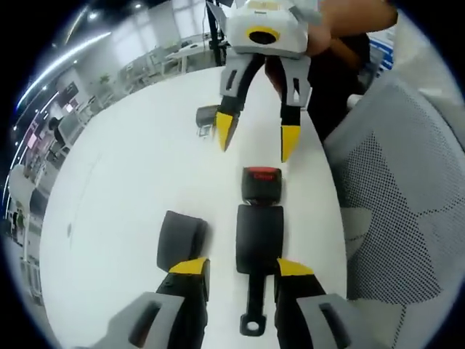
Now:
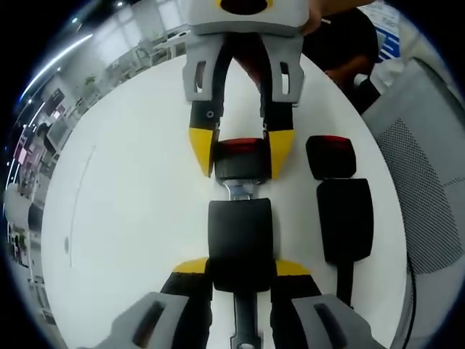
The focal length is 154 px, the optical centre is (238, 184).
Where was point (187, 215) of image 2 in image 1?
[156, 214]
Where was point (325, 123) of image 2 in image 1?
[276, 154]
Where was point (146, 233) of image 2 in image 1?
[130, 222]
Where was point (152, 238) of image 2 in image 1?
[133, 226]
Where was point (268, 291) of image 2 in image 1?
hidden
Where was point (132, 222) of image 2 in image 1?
[123, 213]
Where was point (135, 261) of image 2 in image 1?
[119, 240]
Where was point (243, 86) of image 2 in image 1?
hidden
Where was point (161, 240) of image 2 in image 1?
[138, 228]
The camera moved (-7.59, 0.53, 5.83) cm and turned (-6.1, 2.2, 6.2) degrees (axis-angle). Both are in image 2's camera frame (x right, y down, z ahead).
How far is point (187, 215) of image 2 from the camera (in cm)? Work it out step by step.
Match in image 1: (156, 214)
Lens distortion: too large to triangulate
Depth by eye ≈ 15.0 cm
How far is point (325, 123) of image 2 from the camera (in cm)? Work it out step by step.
Match in image 1: (276, 154)
Lens distortion: too large to triangulate
Depth by eye ≈ 17.9 cm
